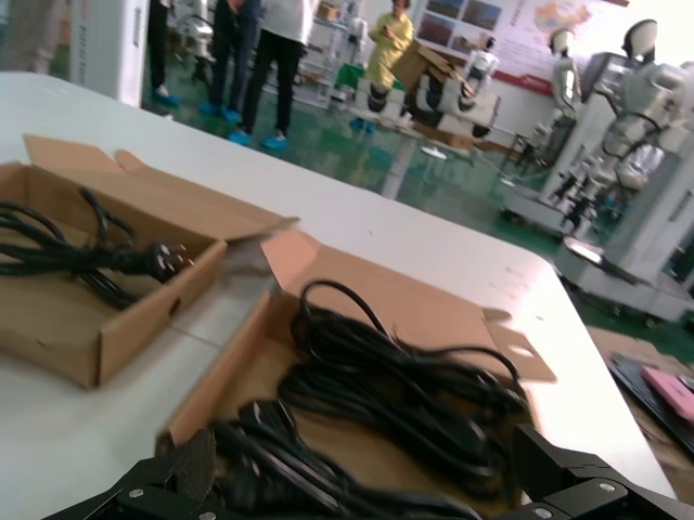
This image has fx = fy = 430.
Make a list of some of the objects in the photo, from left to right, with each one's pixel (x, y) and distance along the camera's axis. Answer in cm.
1. black power cable: [52, 252]; 37.2 cm
2. open brown cardboard box: [54, 323]; 33.6 cm
3. open brown cardboard box: [253, 365]; 36.5 cm
4. black power cable: [272, 471]; 22.4 cm
5. white humanoid robot: [354, 30]; 397.9 cm
6. open brown cardboard box: [418, 61]; 163.5 cm
7. black power cable: [446, 413]; 33.7 cm
8. white humanoid robot: [482, 65]; 418.4 cm
9. white humanoid robot: [566, 92]; 314.8 cm
10. white humanoid robot: [655, 102]; 206.8 cm
11. pink box: [668, 386]; 103.6 cm
12. open brown cardboard box: [678, 468]; 89.0 cm

